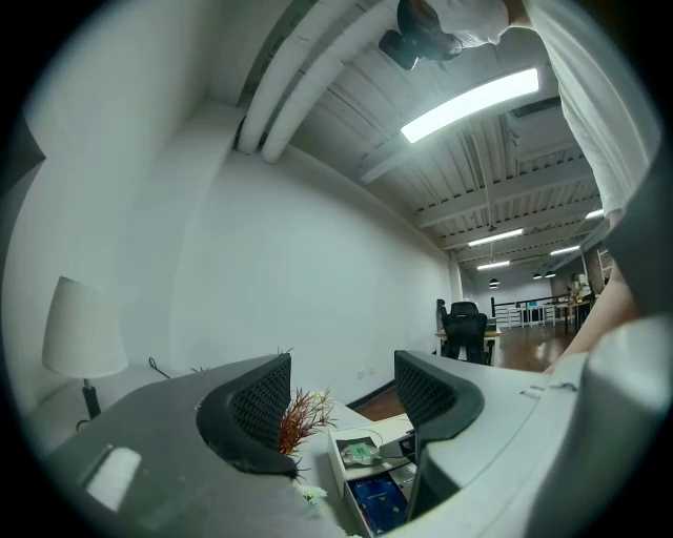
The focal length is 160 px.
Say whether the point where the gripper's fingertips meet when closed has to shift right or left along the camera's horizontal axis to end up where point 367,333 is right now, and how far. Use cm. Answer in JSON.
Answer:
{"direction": "right", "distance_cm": 30.2}

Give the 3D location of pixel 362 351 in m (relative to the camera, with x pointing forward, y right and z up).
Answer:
(1.519, 0.245, -0.850)

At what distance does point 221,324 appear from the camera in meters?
0.85

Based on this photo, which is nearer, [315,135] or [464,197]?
[315,135]

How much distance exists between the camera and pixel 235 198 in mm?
1019

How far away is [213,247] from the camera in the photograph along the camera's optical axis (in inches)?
35.36

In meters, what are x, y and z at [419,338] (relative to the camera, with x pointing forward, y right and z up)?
(2.296, 1.308, -1.133)

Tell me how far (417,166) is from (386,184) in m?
0.52

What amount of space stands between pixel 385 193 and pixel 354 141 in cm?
87.1

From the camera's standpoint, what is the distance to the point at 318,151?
144.2cm

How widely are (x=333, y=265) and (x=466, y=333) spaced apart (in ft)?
4.86

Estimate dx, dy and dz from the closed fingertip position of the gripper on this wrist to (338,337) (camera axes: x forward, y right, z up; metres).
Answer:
(1.265, -0.011, -0.572)

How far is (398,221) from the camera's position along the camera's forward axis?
2389 mm

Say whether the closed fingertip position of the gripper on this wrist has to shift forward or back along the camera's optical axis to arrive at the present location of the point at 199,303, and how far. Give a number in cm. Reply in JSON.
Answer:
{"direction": "forward", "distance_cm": 68.1}

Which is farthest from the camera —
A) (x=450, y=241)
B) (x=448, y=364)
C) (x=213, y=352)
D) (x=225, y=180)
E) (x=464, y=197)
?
(x=450, y=241)

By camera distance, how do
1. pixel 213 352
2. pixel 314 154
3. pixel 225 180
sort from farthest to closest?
pixel 314 154, pixel 225 180, pixel 213 352

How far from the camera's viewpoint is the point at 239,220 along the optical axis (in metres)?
1.02

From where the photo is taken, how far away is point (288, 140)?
1070 mm

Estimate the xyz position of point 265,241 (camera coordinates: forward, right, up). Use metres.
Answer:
(1.131, -0.553, 0.214)

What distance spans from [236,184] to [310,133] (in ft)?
3.33

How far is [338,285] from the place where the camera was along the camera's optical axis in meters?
1.48

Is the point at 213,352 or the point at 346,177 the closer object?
the point at 213,352

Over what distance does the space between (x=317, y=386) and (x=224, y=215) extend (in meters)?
1.52

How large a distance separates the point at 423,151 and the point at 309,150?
133.0 centimetres

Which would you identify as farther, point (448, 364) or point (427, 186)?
point (427, 186)

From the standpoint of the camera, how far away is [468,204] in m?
1.96

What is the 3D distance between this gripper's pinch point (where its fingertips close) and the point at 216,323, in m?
1.11
